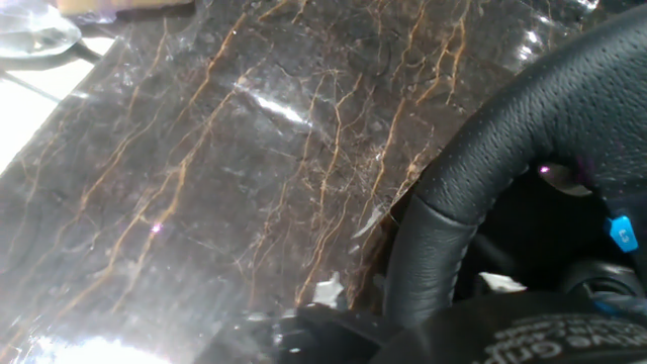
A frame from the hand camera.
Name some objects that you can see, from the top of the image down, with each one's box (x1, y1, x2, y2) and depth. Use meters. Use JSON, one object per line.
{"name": "clear plastic object", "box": [0, 0, 81, 59], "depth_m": 0.284}
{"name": "clear plastic object", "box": [67, 11, 117, 25], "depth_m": 0.318}

